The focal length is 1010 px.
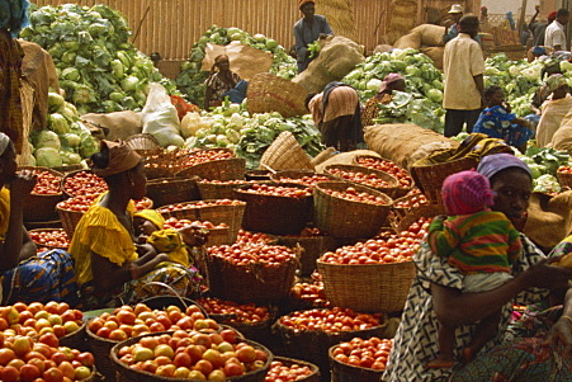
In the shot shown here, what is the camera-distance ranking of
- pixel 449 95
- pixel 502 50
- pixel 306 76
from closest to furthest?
1. pixel 449 95
2. pixel 306 76
3. pixel 502 50

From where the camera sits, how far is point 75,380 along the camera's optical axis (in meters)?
3.66

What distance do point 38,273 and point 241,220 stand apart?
215 cm

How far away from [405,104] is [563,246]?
294 inches

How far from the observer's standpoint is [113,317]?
4.42 metres

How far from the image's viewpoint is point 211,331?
4132 millimetres

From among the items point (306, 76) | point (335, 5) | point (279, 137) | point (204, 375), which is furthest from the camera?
point (335, 5)

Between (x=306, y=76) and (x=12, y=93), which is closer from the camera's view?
(x=12, y=93)

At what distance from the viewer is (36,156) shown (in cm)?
981

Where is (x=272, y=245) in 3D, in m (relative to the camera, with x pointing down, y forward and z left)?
(0.35, 6.45, 0.09)

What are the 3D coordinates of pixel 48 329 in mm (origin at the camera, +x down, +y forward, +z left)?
(570, 4171, 976)

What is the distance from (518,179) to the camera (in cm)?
434

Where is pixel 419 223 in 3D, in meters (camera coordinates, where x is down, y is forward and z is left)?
(0.23, 6.96, -0.93)

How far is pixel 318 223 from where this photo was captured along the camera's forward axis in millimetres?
7188

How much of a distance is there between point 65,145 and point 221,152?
2277 millimetres

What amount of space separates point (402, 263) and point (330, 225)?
137cm

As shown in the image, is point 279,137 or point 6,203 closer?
point 6,203

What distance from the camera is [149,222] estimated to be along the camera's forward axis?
18.7 ft

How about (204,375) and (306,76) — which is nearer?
(204,375)

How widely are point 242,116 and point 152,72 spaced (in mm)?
2814

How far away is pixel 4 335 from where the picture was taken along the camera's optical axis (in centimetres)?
382

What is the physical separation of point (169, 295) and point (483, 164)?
6.05 feet

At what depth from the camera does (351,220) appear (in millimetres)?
7004
